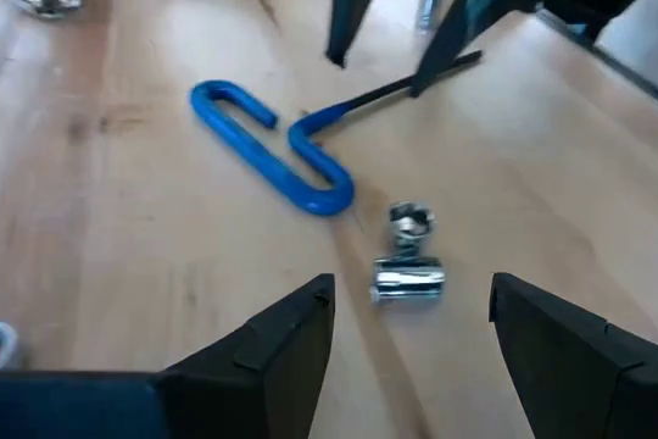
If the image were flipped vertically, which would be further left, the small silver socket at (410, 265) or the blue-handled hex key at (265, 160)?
the blue-handled hex key
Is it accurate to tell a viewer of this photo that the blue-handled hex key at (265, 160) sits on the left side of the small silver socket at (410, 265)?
yes
